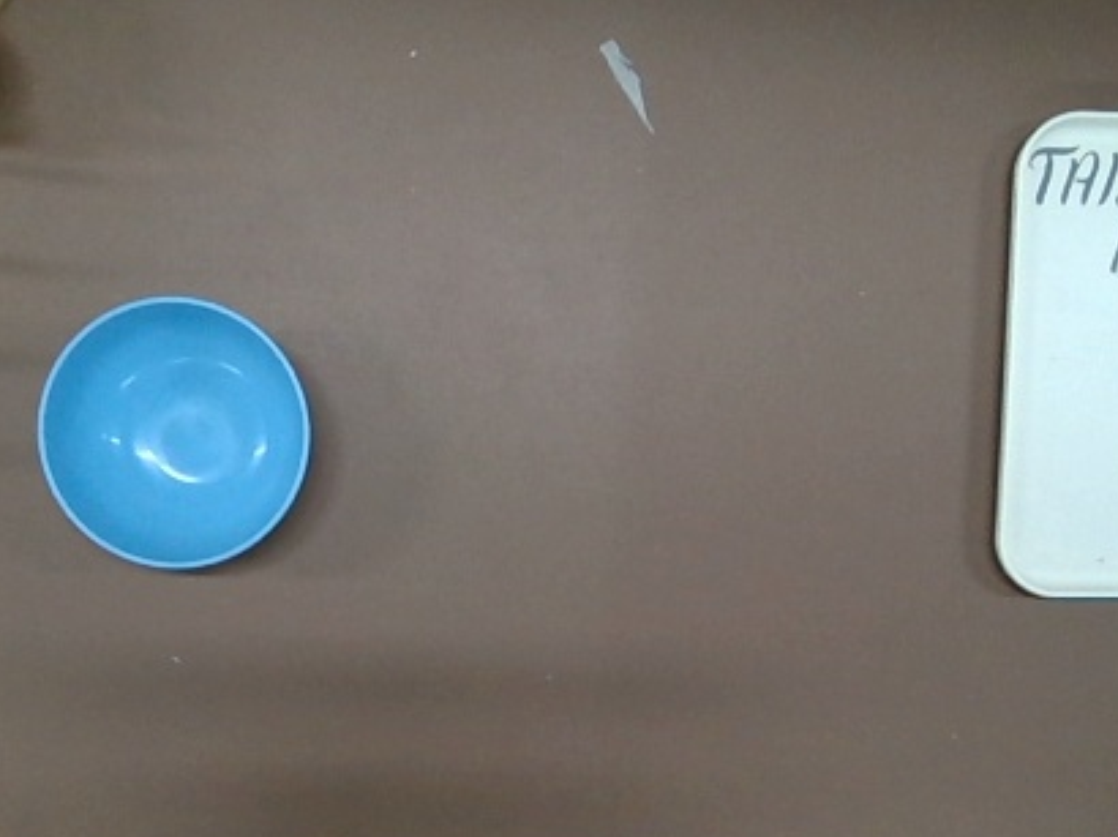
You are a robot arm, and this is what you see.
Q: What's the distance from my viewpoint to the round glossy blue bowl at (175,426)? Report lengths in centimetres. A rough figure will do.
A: 56 cm.
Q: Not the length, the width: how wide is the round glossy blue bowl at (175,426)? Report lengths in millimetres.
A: 134 mm.
